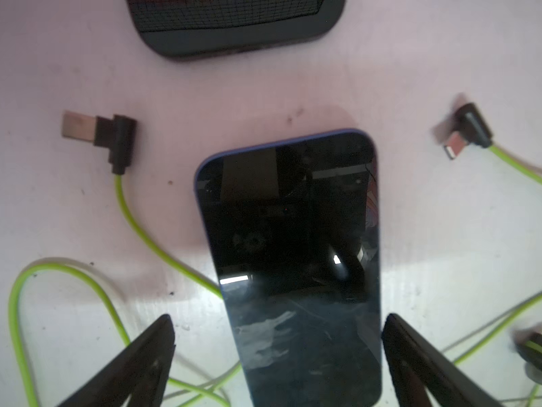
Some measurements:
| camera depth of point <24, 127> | 0.086 meters. |
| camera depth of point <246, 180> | 0.091 meters. |
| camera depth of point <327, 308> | 0.111 meters. |
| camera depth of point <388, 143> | 0.098 meters. |
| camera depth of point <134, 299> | 0.110 meters. |
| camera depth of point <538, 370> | 0.129 meters. |
